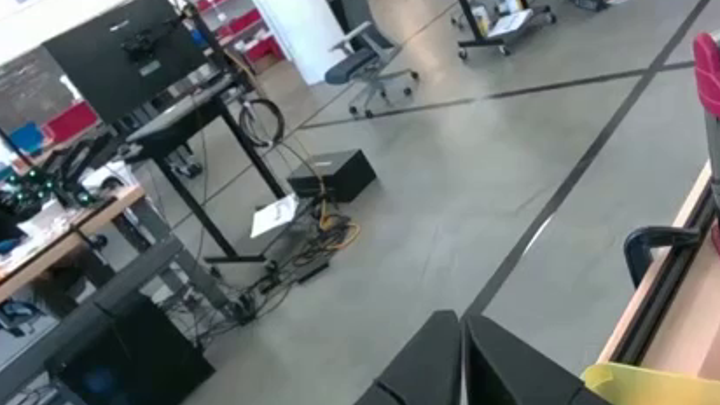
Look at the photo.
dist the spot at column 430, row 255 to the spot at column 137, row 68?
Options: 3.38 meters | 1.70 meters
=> 1.70 meters
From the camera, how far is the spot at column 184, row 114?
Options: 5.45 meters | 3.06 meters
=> 3.06 meters
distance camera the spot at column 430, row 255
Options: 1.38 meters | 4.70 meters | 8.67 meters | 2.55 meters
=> 2.55 meters
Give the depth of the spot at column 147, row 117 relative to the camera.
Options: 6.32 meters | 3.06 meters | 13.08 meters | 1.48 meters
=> 3.06 meters
